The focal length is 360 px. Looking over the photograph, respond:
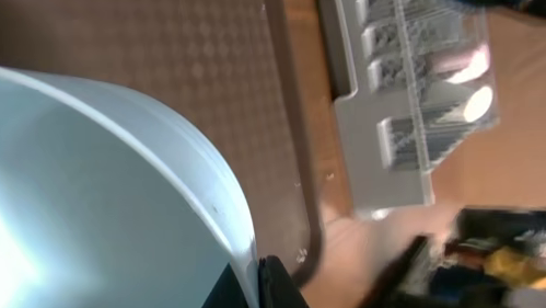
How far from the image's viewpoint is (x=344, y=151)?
1.560ft

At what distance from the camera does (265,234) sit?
35.0cm

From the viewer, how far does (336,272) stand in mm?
451

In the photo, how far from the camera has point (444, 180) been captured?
0.834 metres

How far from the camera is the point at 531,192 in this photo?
2.873 ft

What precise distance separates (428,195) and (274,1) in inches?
11.23

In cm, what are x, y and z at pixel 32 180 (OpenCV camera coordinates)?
(-9.2, 1.0, 12.9)

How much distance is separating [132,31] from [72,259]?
17.5 cm

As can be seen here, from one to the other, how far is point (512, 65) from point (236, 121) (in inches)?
30.41

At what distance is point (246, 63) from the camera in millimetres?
346

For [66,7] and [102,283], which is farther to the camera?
[66,7]

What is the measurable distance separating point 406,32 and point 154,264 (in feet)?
1.203

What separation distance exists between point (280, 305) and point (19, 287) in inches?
4.84

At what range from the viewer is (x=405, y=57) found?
15.95 inches

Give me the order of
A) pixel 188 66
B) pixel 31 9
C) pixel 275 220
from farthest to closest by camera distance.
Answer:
pixel 275 220, pixel 188 66, pixel 31 9

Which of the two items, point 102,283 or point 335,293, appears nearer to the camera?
point 102,283

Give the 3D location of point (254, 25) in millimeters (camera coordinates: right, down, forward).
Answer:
(-19, -130, 358)

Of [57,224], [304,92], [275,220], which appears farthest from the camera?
[304,92]

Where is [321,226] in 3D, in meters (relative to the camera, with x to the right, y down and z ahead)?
(0.054, 0.083, 0.413)

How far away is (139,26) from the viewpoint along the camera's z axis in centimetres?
25.8

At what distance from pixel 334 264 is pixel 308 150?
15.3cm

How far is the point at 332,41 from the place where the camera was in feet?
1.497

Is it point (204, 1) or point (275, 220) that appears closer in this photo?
point (204, 1)
